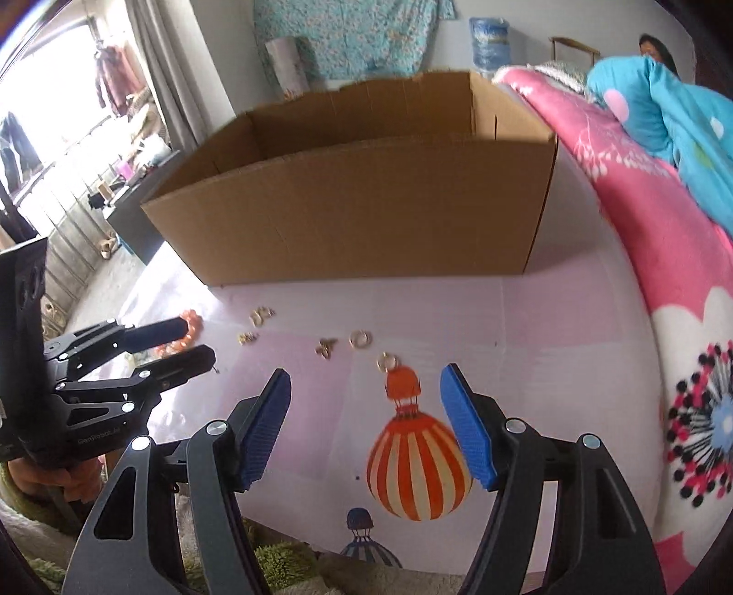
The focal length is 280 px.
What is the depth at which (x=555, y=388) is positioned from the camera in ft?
0.445

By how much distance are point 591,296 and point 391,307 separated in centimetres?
15.6

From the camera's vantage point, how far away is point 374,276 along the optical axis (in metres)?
0.211

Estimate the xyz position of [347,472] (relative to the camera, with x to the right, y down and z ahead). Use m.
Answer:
(-0.009, 0.095, 0.138)

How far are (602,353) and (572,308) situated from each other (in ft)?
0.130

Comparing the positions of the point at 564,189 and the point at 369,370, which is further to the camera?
the point at 564,189

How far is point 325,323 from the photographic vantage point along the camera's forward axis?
0.200m

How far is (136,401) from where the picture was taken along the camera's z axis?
0.323ft

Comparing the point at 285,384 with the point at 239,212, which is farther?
the point at 239,212

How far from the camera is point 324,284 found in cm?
22.1

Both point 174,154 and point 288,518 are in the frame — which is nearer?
point 288,518

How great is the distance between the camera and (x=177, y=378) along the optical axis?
12.7 cm

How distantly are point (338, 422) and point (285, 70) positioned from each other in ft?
6.578

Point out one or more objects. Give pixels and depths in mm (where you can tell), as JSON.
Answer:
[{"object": "pink sheet", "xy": [549, 329], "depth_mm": 157}, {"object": "cardboard box", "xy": [356, 206], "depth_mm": 155}, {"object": "pink flowered blanket", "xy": [642, 229]}, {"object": "gold ring", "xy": [387, 361]}, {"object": "bracelet", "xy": [193, 320]}, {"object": "printed striped balloon", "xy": [419, 462], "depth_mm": 133}]

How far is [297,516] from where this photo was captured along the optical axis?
0.413 ft

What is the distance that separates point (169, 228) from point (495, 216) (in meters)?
0.238

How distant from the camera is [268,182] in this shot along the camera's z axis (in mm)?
144

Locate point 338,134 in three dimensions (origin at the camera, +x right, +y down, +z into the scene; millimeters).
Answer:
(-32, -210, 307)
